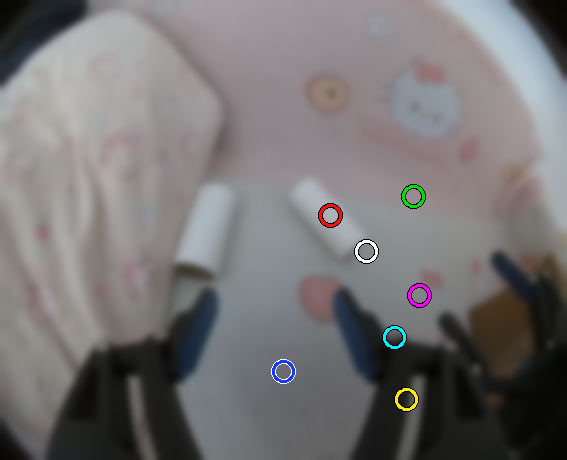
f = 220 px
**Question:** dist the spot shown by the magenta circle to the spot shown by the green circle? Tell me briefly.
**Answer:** Roughly 0.222 m.

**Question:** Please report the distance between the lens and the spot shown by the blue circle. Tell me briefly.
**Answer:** Approximately 0.183 m.

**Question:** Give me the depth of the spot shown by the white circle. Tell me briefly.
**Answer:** Depth: 0.289 m.

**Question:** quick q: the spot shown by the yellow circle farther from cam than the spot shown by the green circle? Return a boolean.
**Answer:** False

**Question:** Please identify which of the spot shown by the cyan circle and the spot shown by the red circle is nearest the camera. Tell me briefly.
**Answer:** Should be the spot shown by the cyan circle.

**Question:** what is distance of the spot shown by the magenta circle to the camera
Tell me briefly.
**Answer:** Approximately 0.265 m.

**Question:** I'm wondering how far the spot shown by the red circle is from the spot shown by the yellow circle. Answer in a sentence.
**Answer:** That's roughly 0.225 m.

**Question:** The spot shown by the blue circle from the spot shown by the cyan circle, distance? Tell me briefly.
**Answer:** 0.152 m or so.

